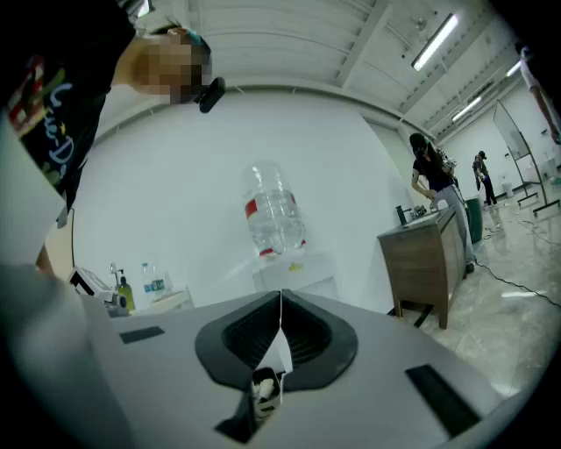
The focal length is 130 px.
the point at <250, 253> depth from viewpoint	729 millimetres
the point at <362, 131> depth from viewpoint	1264 millimetres
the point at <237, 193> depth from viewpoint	794 millimetres
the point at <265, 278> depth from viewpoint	416 millimetres
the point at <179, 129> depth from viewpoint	835 millimetres
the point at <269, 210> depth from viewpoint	533 millimetres
